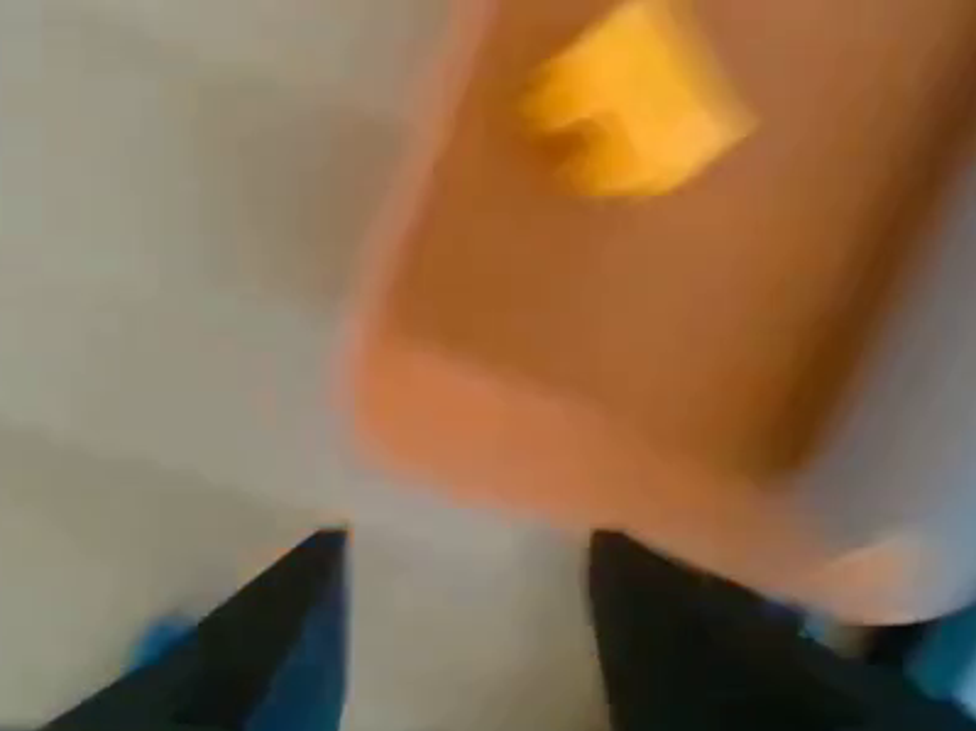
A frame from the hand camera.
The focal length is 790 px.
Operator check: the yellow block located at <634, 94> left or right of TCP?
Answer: My answer: right.
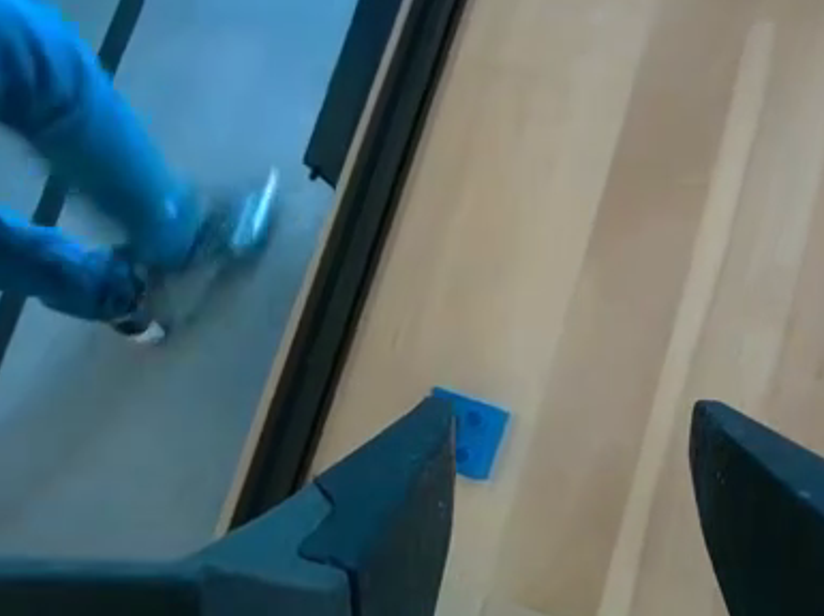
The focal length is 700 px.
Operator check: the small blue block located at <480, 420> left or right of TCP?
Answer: My answer: left.
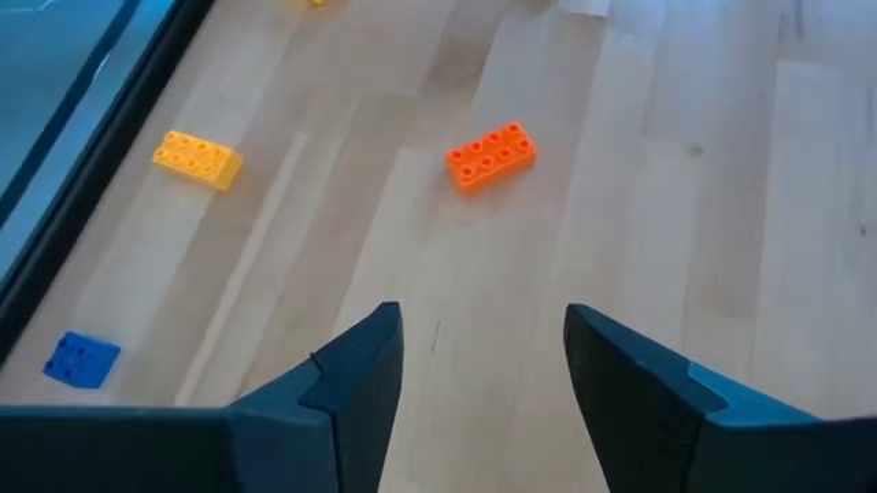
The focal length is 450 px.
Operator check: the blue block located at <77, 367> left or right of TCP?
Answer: My answer: left.
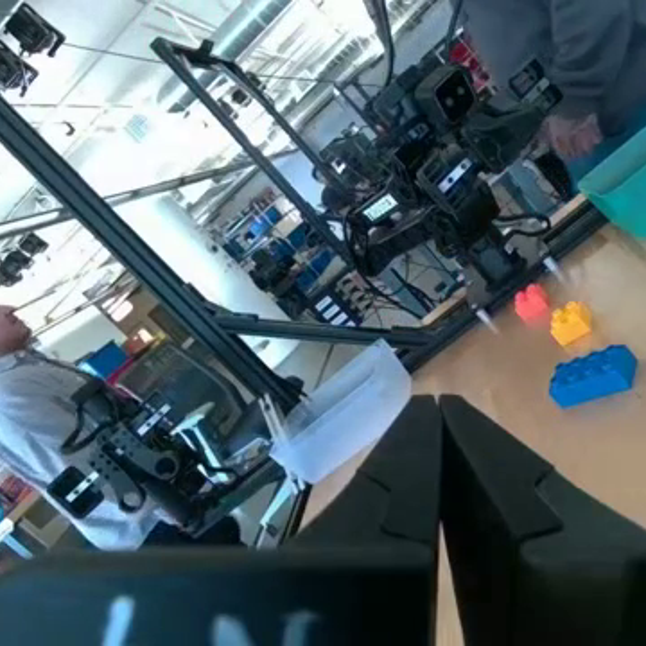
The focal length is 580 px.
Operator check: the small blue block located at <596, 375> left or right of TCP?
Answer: My answer: right.
